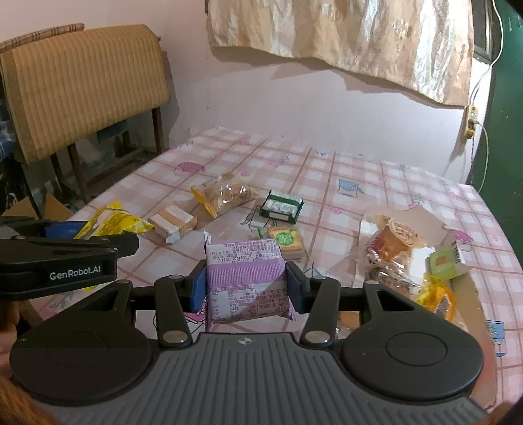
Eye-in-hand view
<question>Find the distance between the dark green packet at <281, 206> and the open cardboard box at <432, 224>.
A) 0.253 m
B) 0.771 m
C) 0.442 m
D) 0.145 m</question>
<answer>A) 0.253 m</answer>
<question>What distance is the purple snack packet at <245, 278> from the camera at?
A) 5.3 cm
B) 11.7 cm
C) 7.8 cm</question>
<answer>B) 11.7 cm</answer>
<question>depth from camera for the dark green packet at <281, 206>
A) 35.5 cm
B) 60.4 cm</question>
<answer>A) 35.5 cm</answer>
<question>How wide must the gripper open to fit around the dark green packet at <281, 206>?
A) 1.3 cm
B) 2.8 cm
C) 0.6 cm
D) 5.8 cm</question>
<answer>D) 5.8 cm</answer>
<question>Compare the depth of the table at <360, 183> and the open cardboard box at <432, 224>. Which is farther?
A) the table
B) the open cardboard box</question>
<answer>A) the table</answer>
